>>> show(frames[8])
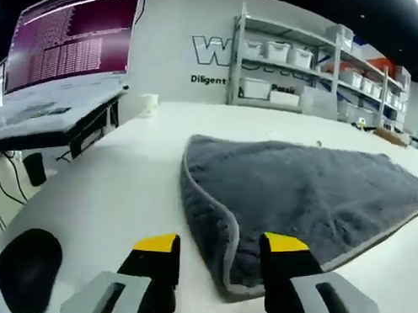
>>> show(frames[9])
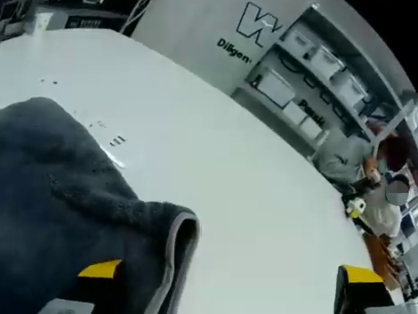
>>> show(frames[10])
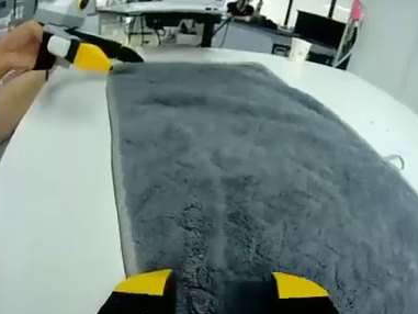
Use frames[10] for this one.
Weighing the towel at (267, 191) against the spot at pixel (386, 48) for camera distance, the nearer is the towel at (267, 191).
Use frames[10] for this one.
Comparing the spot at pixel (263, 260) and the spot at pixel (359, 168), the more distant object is the spot at pixel (359, 168).
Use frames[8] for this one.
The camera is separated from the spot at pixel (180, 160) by 31.8 cm.
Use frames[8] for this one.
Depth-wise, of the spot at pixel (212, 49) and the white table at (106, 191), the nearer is the white table at (106, 191).
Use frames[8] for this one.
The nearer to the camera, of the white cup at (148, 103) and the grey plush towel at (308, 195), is the grey plush towel.
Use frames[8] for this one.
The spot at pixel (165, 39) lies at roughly 223.5 cm from the camera.
